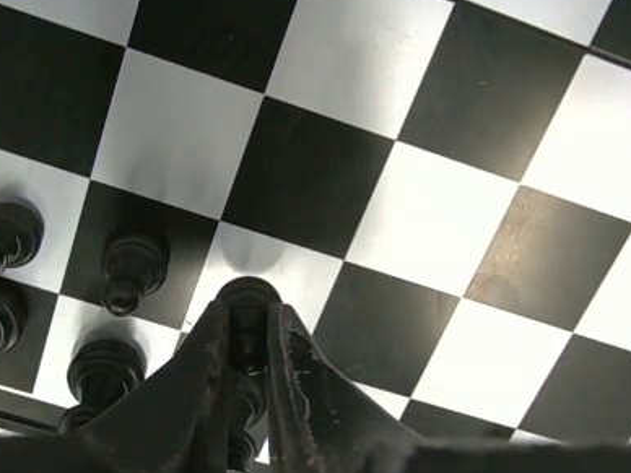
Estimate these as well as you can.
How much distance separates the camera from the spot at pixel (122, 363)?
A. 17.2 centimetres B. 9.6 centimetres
A
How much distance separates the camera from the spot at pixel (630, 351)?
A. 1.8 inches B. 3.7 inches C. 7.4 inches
C
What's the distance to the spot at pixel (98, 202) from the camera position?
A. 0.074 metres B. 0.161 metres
B
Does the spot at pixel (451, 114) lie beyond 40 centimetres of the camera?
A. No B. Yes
A
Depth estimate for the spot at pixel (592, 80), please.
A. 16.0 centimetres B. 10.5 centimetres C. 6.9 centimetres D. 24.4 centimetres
A
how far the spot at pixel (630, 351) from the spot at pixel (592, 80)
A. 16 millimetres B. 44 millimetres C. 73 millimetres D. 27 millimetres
C
